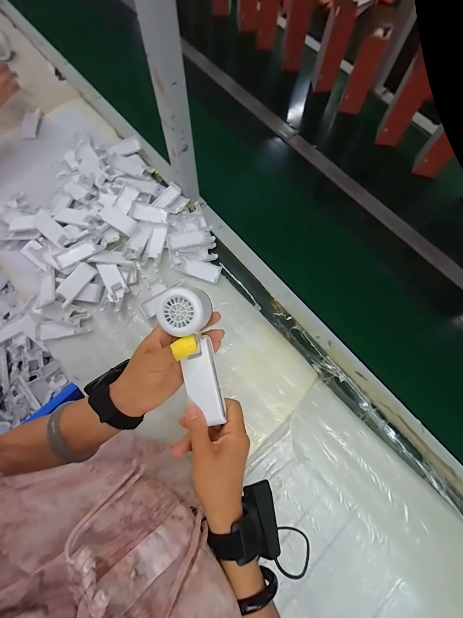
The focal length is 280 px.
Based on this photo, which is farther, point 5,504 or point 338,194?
point 338,194

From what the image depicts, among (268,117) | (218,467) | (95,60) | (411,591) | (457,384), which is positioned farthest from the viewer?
(95,60)

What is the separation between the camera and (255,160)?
746 mm

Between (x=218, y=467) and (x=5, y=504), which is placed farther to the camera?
(x=218, y=467)

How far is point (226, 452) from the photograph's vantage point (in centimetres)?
29.7

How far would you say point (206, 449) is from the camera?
0.30 meters

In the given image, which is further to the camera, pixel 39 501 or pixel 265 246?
pixel 265 246

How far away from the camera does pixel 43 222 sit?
591 mm

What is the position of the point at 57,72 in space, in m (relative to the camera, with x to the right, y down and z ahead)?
(-0.499, -0.677, 0.789)

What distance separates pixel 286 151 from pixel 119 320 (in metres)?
0.64

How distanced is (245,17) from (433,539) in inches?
56.41

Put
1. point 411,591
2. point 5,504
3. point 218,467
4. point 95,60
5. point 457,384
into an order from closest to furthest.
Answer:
point 5,504 → point 218,467 → point 411,591 → point 457,384 → point 95,60

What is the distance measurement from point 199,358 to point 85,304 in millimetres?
354

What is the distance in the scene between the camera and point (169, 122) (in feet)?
1.61

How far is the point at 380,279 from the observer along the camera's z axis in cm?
81.5

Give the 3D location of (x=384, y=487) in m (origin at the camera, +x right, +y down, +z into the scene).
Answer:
(0.265, 0.309, 0.478)

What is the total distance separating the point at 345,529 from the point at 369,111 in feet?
3.38

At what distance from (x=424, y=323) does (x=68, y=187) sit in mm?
965

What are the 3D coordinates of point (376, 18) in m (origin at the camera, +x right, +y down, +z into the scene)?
(0.368, -0.736, 0.698)

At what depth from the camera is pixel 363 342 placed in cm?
80.1

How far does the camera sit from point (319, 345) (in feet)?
1.85

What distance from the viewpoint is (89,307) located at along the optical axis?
56.1cm

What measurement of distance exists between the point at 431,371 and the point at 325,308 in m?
0.31
